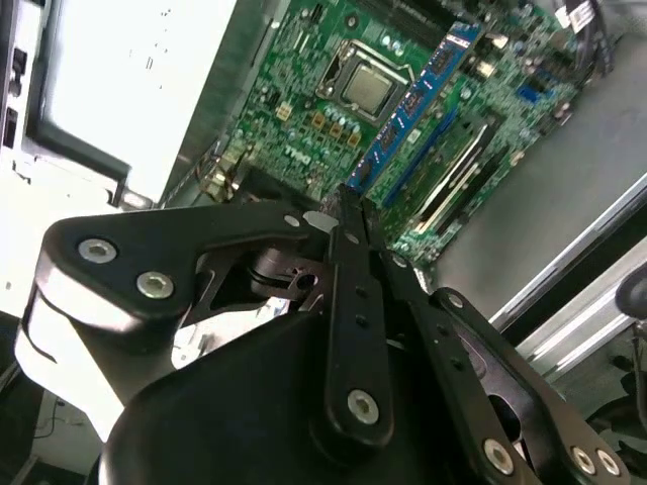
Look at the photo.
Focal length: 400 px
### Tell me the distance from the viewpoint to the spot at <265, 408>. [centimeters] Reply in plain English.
Relative to the camera, the spot at <265, 408> sits at a depth of 6.6cm.

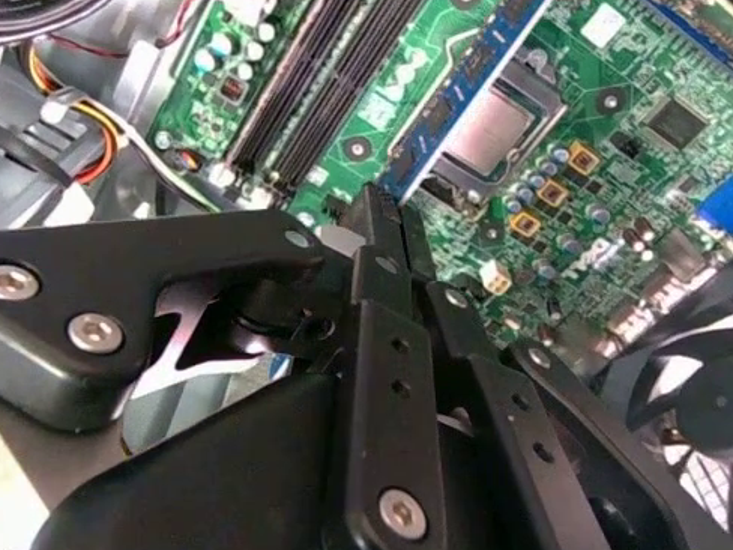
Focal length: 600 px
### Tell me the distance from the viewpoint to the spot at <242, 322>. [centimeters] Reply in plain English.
Relative to the camera, the spot at <242, 322> sits at a depth of 11.1cm.

